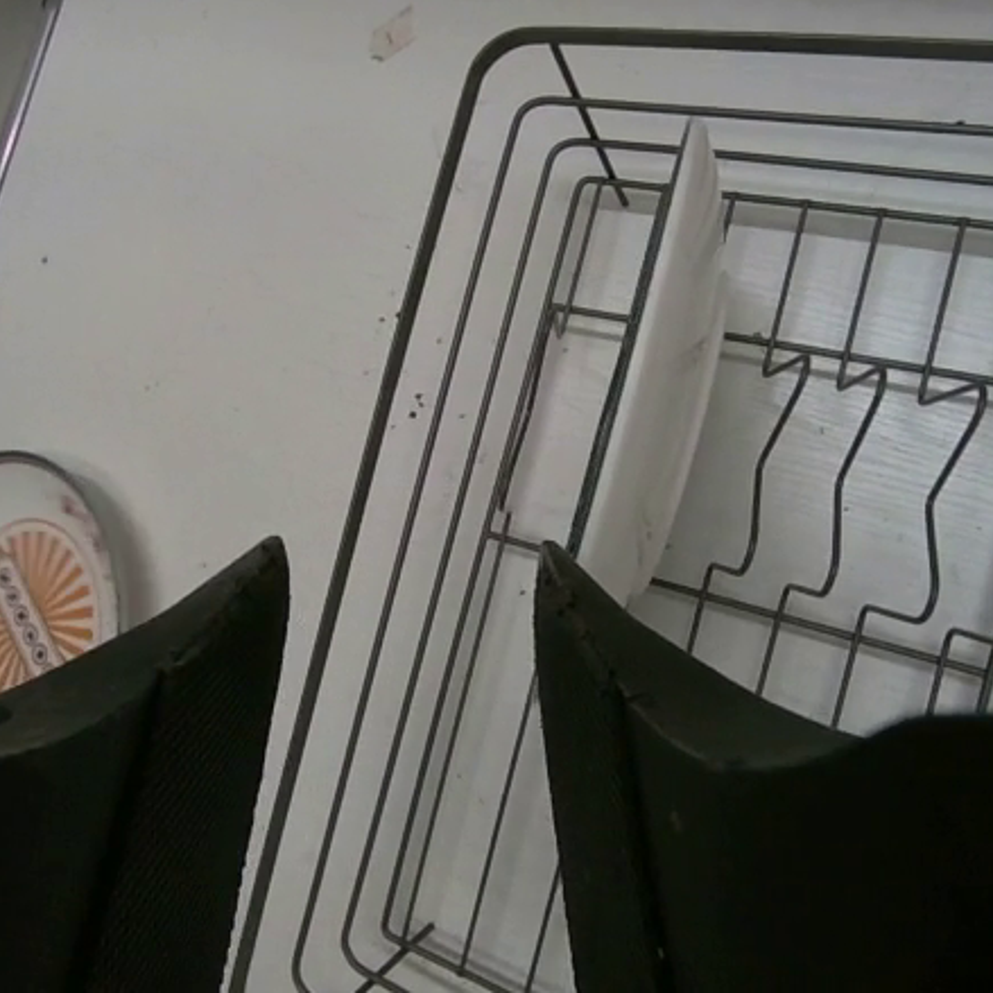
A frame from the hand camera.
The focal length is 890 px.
**Question:** left or right of the gripper, the rack located at (469, 473)?
**Answer:** right

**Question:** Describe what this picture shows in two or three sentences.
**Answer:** A dark wire dish rack holds a single white plate standing upright near its left side. To the left of the rack, partly out of view, is a rounded object with an orange sunburst pattern. The two dark fingers of a gripper reach in from the bottom of the picture.

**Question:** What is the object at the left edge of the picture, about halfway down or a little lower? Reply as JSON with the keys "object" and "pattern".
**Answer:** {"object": "rounded, plate-like item, partly out of view", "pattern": "orange sunburst rays with a dark band of small circles"}

**Question:** How far in the gripper's pointing direction does the rack located at (469, 473) lie beyond the fingertips in metres?
**Answer:** 0.192 m

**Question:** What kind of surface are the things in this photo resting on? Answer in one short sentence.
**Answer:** They are resting on a flat white surface with a few dark specks on it.

